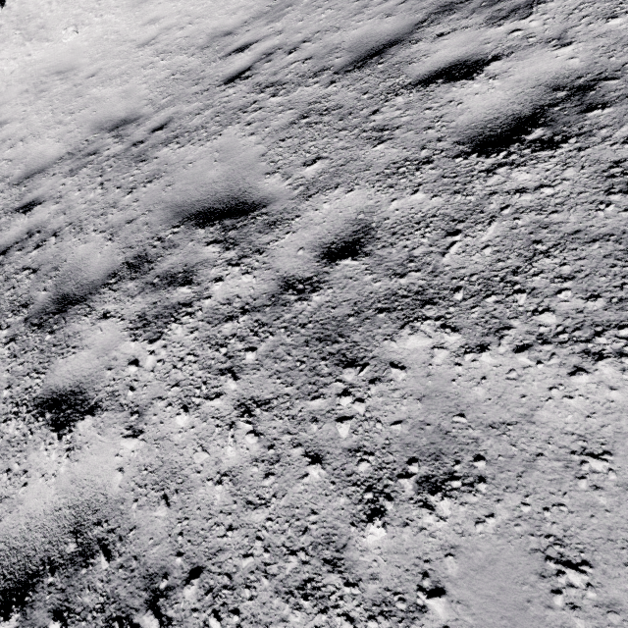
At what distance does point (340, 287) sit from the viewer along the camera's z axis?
1981 millimetres

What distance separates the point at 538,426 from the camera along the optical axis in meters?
1.25

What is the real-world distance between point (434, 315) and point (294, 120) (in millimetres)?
2752

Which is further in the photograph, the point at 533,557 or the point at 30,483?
the point at 30,483

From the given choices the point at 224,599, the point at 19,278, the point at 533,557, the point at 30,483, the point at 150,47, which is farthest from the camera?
the point at 150,47

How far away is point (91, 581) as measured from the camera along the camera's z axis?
158cm

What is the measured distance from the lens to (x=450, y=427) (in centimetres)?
136

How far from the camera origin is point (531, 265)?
1.61m

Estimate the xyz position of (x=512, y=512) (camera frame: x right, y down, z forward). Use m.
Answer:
(0.72, 0.72, 1.14)

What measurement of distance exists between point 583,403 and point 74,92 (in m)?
9.47

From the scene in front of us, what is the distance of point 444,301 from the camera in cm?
168

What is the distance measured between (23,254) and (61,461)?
10.2 feet

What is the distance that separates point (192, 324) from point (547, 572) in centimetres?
218

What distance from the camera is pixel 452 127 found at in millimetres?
2389

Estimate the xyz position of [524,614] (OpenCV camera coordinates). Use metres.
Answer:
(0.67, 0.96, 1.00)

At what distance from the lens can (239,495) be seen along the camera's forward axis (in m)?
1.54

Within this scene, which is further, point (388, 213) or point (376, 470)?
point (388, 213)

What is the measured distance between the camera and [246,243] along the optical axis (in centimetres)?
250

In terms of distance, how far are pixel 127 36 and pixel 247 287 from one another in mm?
9030

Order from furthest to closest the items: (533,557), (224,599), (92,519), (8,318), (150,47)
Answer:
(150,47) > (8,318) > (92,519) > (224,599) > (533,557)

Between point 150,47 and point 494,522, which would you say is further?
point 150,47

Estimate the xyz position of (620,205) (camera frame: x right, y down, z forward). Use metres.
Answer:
(1.57, -0.55, 1.61)

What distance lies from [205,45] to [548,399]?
25.1 ft
